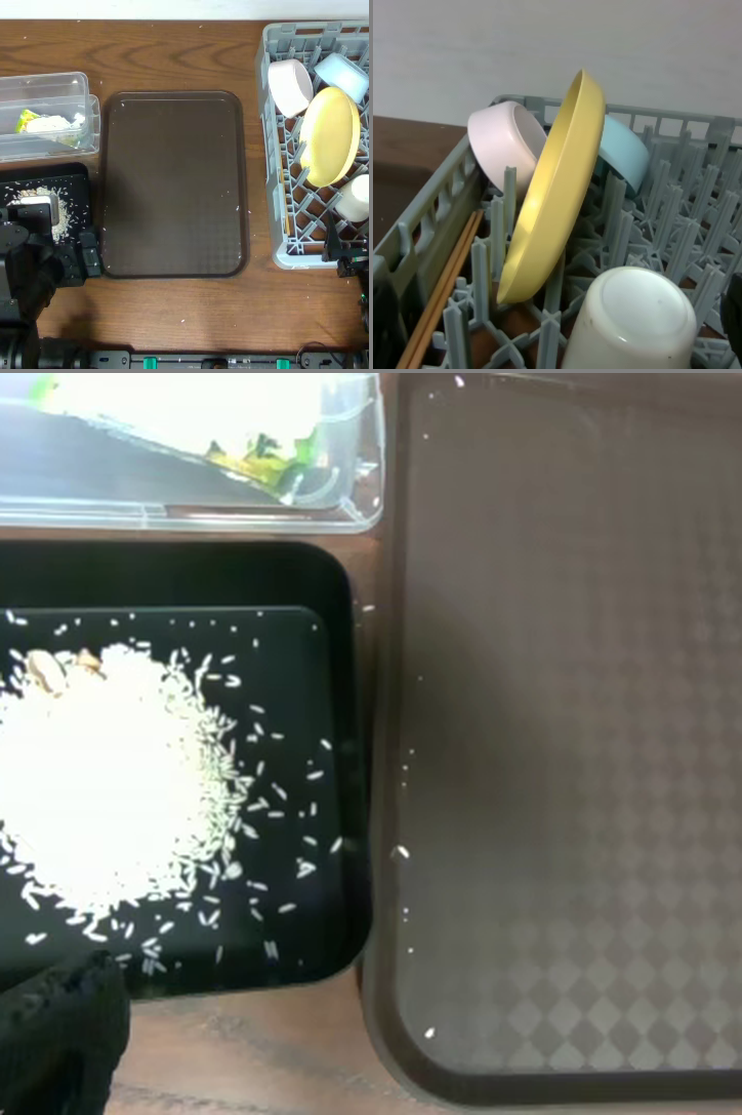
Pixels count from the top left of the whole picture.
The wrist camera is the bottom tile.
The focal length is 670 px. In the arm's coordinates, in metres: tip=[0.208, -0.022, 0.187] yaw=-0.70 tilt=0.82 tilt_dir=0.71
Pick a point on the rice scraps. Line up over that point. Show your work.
Rice scraps: pixel (104, 775)
Where the gripper would land: (350, 989)
Offset right in the image ≈ -0.110 m
Offset up in the image ≈ 0.084 m
Image right, in the arm's axes = (cos(yaw), sin(yaw)) = (cos(-0.70), sin(-0.70)) = (0.765, -0.644)
Image up, in the arm's axes = (-sin(yaw), cos(yaw)) = (0.644, 0.765)
Move = offset right · image right + offset up · image up = -0.110 · (0.765, -0.644) + 0.084 · (0.644, 0.765) = (-0.030, 0.135) m
Goal = tip + move = (0.208, -0.022) + (-0.030, 0.135) = (0.178, 0.113) m
Distance to move = √((-0.030)² + 0.135²) = 0.138 m
Lined up already (within 0.02 m)? 0.138 ≥ 0.02, so no
